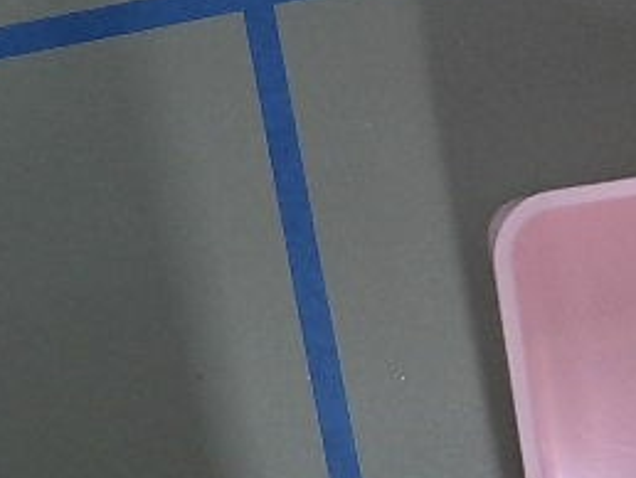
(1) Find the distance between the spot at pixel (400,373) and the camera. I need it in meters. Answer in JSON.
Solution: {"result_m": 0.370}
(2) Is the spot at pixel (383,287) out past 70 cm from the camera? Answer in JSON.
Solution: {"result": false}
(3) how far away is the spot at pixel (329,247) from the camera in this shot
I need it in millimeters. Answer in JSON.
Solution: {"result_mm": 367}
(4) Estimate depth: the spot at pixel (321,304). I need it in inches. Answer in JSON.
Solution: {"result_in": 14.5}
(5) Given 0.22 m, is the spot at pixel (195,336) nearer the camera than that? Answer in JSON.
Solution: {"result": false}
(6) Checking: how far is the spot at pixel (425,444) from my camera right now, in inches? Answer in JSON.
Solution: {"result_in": 14.6}
